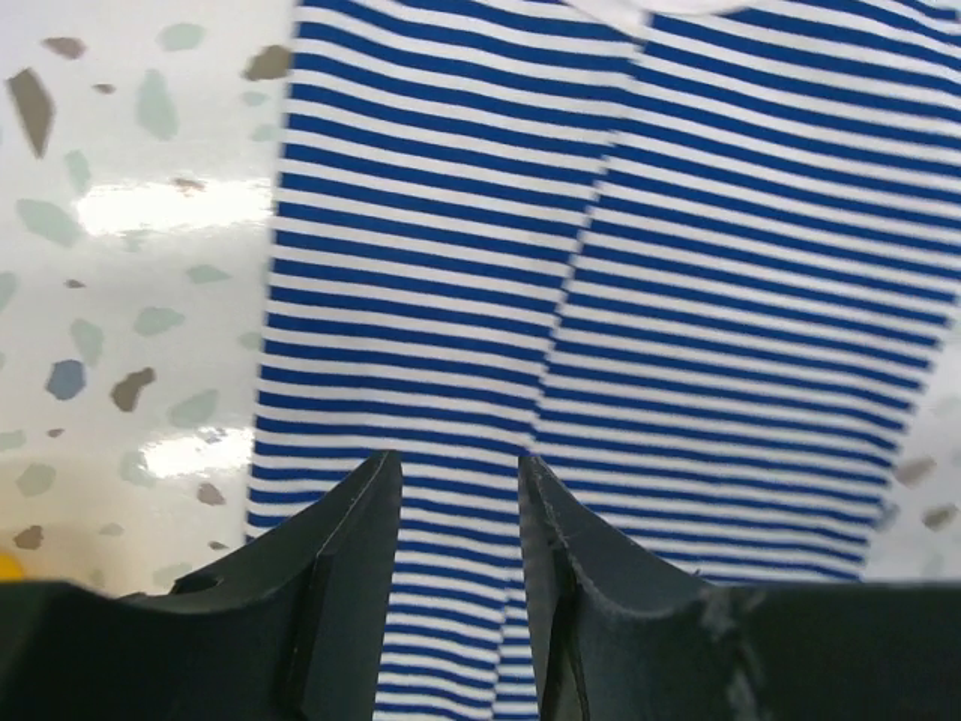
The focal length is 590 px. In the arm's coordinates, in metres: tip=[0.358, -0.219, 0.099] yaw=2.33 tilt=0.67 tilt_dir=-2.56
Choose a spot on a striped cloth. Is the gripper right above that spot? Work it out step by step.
Striped cloth: at (655, 263)
Going straight down, the gripper lands at: (437, 389)
Offset right in the picture ≈ 0.088 m
Offset up in the picture ≈ 0.049 m
Picture right, in the arm's axes = (cos(yaw), sin(yaw)) = (cos(2.33), sin(2.33)) = (-0.688, 0.725)
Picture up, in the arm's axes = (-sin(yaw), cos(yaw)) = (-0.725, -0.688)
Move = offset right · picture right + offset up · picture up = 0.088 · (-0.688, 0.725) + 0.049 · (-0.725, -0.688) = (-0.096, 0.030) m
Target = tip + move = (0.358, -0.219) + (-0.096, 0.030) = (0.262, -0.189) m
Length of the move = √((-0.096)² + 0.030²) = 0.101 m
Lined up (within 0.02 m)? 0.101 ≥ 0.02, so no
